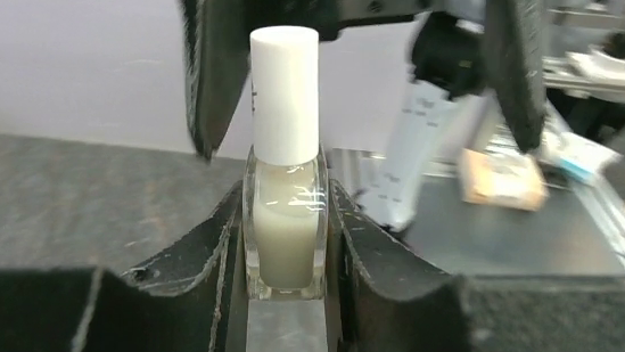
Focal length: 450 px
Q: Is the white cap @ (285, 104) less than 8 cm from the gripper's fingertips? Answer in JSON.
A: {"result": true}
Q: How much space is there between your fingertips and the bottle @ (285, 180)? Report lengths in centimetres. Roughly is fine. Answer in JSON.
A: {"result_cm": 4}
